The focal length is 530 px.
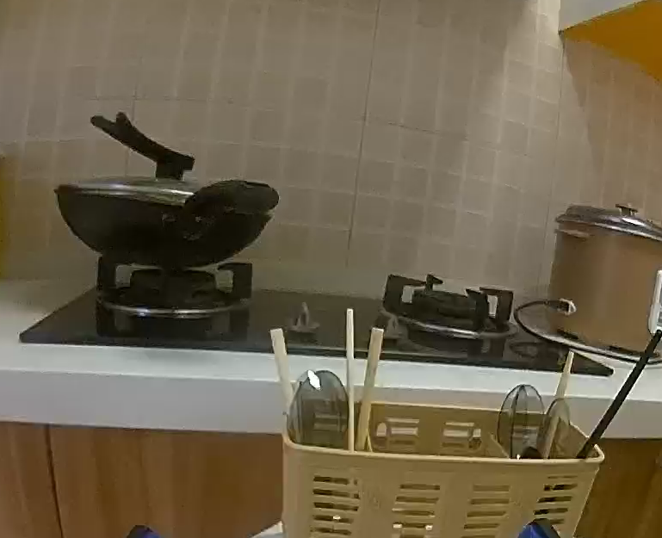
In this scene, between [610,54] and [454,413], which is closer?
[454,413]

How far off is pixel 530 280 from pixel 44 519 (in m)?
1.072

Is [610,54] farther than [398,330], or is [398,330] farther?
[610,54]

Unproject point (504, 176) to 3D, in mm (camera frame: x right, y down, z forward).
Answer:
(375, -216, 1123)

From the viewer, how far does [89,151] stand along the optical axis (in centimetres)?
95.1

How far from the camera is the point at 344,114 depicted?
1.042 metres

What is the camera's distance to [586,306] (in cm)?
86.5

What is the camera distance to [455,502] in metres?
0.259

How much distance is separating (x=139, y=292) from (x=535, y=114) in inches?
36.36

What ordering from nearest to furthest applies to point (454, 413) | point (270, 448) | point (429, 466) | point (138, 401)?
1. point (429, 466)
2. point (454, 413)
3. point (138, 401)
4. point (270, 448)

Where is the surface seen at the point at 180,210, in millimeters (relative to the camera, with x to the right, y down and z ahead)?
(-171, -72, 593)

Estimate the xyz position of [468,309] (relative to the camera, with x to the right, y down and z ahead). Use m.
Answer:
(0.207, 0.057, 0.782)

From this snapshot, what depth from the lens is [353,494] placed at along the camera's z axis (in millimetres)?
259

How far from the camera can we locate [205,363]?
0.481 metres

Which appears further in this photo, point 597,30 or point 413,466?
point 597,30

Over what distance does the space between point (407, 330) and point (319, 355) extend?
0.216 metres

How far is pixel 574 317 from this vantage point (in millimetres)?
881

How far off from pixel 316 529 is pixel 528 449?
0.154 metres

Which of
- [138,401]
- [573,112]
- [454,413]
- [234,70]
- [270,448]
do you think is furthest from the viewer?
[573,112]

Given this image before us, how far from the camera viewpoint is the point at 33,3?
88.3 cm

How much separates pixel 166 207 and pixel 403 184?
602 mm

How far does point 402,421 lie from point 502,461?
0.275ft

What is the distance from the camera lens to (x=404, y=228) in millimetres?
1093
